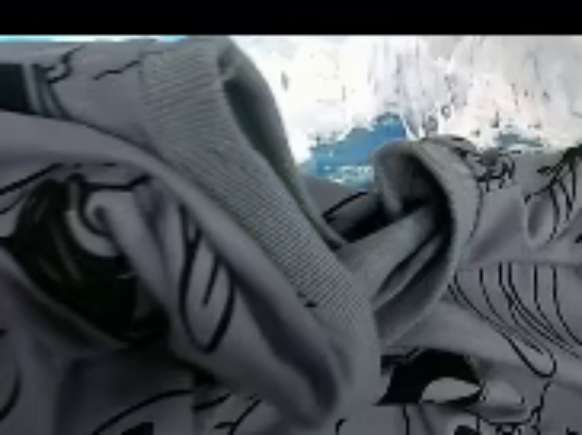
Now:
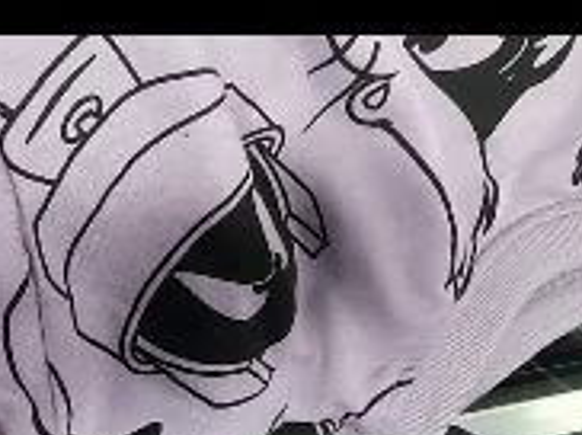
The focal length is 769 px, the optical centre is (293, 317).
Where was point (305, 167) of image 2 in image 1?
out of view
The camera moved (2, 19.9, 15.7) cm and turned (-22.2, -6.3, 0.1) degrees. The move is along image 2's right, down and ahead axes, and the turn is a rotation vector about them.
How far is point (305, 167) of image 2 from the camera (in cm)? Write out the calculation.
Match in image 1: out of view, so can't triangulate
Depth by eye ~ 24.6 cm
